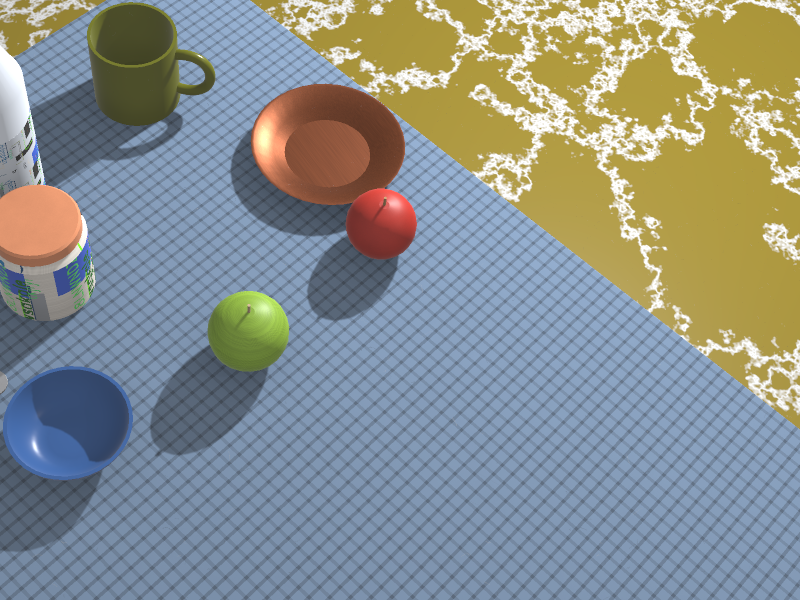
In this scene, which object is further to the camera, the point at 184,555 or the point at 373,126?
the point at 373,126

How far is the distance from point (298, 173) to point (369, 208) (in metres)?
0.112

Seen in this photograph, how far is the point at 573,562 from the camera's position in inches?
41.34

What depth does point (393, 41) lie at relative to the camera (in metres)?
2.323

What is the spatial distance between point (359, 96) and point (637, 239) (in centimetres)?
98.5

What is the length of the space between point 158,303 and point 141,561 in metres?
0.237

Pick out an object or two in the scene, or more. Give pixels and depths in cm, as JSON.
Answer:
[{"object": "plate", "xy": [327, 143], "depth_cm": 124.8}, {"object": "bowl", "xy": [67, 423], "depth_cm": 106.4}]

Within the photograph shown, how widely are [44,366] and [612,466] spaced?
0.486 m

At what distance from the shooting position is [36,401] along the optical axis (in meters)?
1.060

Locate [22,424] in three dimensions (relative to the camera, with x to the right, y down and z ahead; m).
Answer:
(-0.304, 0.100, 1.049)

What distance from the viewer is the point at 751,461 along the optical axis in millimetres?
1116

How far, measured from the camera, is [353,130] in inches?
49.59

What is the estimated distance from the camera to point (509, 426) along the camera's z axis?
1110 mm

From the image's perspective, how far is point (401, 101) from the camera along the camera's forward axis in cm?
225.0

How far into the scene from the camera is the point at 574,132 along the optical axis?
7.394ft

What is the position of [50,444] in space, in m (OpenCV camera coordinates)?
(-0.283, 0.117, 1.053)

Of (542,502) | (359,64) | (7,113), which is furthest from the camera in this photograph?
(359,64)

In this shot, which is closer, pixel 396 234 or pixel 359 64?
pixel 396 234
